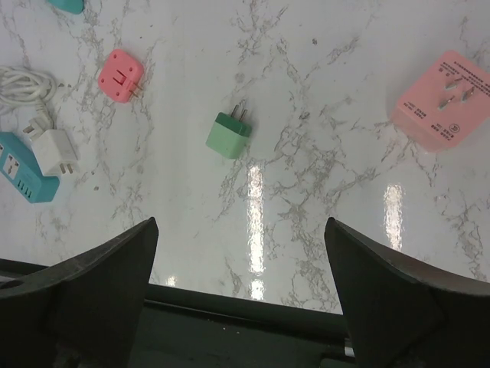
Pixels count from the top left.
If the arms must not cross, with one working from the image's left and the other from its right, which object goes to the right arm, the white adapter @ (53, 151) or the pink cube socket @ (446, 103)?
the pink cube socket
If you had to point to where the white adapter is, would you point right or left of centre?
left
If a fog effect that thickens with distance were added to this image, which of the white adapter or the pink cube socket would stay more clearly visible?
the pink cube socket
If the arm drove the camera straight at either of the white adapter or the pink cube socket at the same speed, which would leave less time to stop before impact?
the pink cube socket
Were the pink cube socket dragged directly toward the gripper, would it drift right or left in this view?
left
